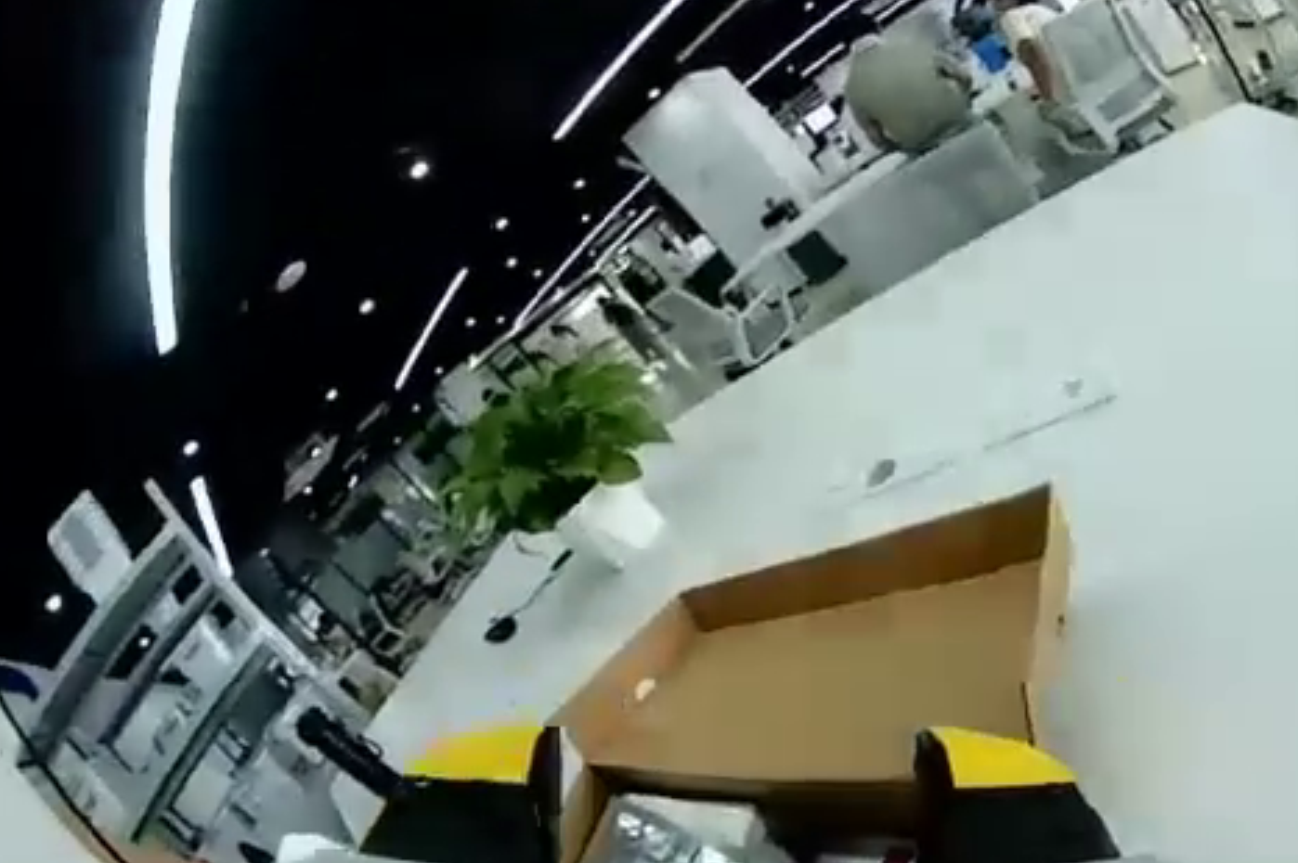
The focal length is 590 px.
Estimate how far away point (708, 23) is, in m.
4.15
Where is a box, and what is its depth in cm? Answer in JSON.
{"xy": [778, 689], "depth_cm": 32.6}
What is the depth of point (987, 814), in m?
0.07
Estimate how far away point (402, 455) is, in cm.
518.2
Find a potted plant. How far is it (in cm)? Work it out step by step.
Position in the image: (550, 460)
Edges: (549, 527), (584, 361)
Apparent size = sqrt((584 - 549)^2 + (527 - 361)^2) = 170 px
Actual size ≈ 24.6 cm
Depth = focal length * actual size / apparent size = 590 * 24.6 / 170 = 85.4 cm
